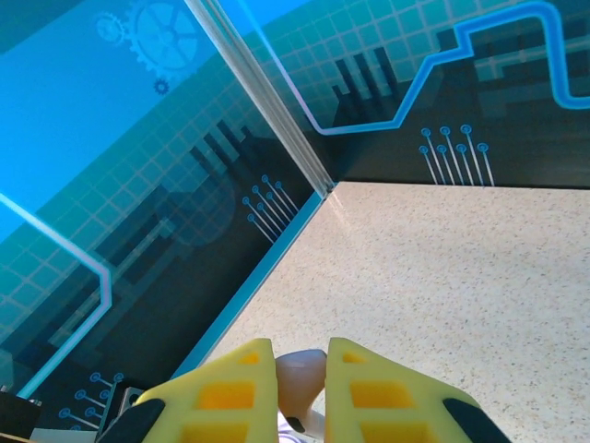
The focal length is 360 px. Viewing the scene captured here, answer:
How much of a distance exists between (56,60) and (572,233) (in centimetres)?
84.1

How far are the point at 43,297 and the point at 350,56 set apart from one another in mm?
674

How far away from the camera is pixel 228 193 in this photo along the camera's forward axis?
0.82 metres

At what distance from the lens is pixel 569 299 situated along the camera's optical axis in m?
0.45

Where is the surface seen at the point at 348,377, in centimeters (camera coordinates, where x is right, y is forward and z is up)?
(1.0, 7.1, -3.0)

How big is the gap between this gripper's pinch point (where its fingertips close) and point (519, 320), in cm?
48.2

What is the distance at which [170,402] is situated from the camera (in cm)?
6.3

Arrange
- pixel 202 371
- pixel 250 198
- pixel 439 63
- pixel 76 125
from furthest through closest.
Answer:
1. pixel 250 198
2. pixel 76 125
3. pixel 439 63
4. pixel 202 371

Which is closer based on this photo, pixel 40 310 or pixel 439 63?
pixel 439 63

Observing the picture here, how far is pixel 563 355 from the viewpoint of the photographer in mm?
416

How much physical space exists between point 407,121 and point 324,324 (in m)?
0.40

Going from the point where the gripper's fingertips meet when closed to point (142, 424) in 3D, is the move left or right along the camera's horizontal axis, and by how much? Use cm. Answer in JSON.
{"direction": "left", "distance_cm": 2.6}

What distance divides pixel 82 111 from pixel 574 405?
808 millimetres

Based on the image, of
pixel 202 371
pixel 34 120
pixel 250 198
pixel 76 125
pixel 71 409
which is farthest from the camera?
pixel 250 198

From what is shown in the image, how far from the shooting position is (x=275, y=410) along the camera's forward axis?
0.06 metres

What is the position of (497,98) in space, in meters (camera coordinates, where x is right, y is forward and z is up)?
(0.297, 0.528, 0.187)

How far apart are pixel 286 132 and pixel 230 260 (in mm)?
335

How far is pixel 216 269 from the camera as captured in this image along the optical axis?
0.82 m

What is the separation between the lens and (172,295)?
760mm

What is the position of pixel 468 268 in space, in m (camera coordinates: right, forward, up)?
(0.269, 0.560, -0.067)

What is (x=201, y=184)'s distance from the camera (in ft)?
2.54

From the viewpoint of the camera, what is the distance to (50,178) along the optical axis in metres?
0.60

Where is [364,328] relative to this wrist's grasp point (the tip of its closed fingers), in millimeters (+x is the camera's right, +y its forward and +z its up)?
(110, 494, -133)

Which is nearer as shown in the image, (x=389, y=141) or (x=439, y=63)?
(x=439, y=63)

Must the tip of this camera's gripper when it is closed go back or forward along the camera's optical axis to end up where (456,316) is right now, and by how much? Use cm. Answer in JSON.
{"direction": "forward", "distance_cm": 42.5}

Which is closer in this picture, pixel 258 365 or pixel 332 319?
pixel 258 365

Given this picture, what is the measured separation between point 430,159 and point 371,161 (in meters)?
0.15
